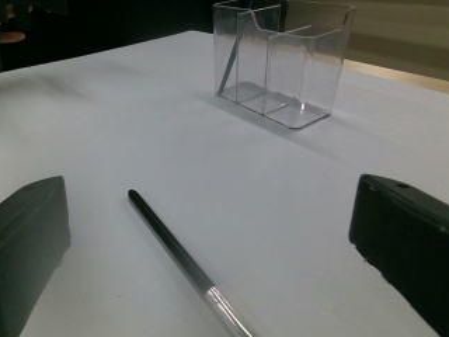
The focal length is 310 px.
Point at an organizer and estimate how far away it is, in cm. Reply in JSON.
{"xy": [279, 38], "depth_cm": 26.3}
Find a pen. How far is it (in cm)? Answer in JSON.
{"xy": [204, 284], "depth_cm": 16.3}
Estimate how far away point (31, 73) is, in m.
0.509
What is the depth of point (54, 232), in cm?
6.8
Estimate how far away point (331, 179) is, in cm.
22.9
